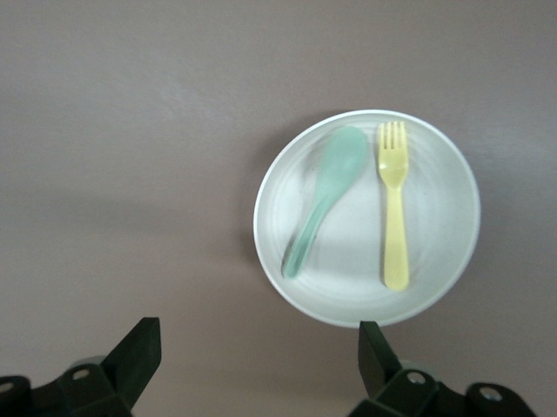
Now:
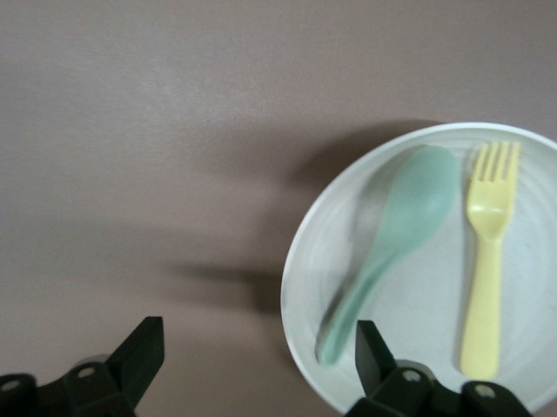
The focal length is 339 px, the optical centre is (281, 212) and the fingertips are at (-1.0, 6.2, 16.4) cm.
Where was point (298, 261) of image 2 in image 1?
[265, 206]
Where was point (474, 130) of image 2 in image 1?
[373, 115]
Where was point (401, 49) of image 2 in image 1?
[327, 64]
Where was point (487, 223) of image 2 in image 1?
[391, 177]
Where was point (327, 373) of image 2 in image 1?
[290, 285]
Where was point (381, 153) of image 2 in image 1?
[314, 131]
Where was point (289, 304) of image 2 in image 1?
[260, 236]
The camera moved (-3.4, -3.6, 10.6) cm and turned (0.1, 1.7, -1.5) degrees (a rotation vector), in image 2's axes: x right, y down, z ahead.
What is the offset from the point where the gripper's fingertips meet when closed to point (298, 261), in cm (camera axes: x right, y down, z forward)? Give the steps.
In image 1: (265, 206)
Lens distortion: small
Corrected for the turn = (265, 206) rotated by (-0.1, -1.7, 1.5) degrees = (255, 206)
Shift in y = 206 - 261 = -55 px
Pixels from centre = 206 - 212 = -6 px
Depth = (focal length · move down - pixels from centre · move ahead) / shift = (339 · (-3.6) - (-6) · 10.6) / (-55) = (-1220.4 - (-63.6)) / (-55) = -1156.8 / (-55) = 21.0 cm
Right of the camera = (x - centre x) · depth / focal length = (298 - 281) · 21.0 / 339 = 1.1 cm
Down from the camera = (y - centre y) · depth / focal length = (261 - 212) · 21.0 / 339 = 3.0 cm
Offset = (right, down, depth) - fingertips = (1.1, 3.0, 21.0) - (-1.0, 6.2, 16.4) = (2.1, -3.2, 4.6) cm
Is that point where the fingertips would close? no
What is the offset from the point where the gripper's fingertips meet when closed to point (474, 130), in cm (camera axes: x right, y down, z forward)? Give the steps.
In image 1: (373, 115)
Lens distortion: small
Corrected for the turn = (373, 115) rotated by (-0.1, -1.7, 1.5) degrees = (365, 119)
Shift in x = 365 - 474 = -109 px
Pixels from centre = 365 - 281 = 84 px
Depth = (focal length · move right - pixels from centre · move ahead) / shift = (339 · (-3.4) - 84 · 10.6) / (-109) = (-1152.6 - 890.4) / (-109) = -2043 / (-109) = 18.7 cm
Right of the camera ≈ 10.8 cm
Down from the camera ≈ -4.6 cm
Offset = (right, down, depth) - fingertips = (10.8, -4.6, 18.7) - (-1.0, 6.2, 16.4) = (11.8, -10.8, 2.3) cm
Is that point where the fingertips would close? no
